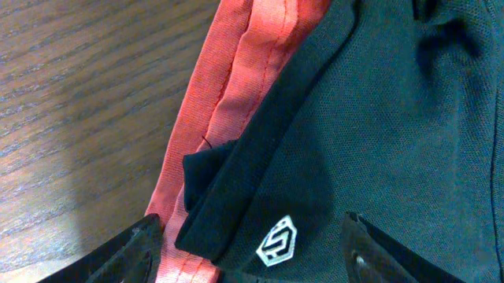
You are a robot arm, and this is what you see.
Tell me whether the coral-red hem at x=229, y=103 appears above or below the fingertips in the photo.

above

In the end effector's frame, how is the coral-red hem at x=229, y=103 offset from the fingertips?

0.8 cm left, 4.3 cm up and 2.2 cm forward

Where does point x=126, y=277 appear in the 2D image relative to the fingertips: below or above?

below

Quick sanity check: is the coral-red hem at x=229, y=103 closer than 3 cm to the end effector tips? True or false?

false

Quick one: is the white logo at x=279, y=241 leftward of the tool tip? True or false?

false

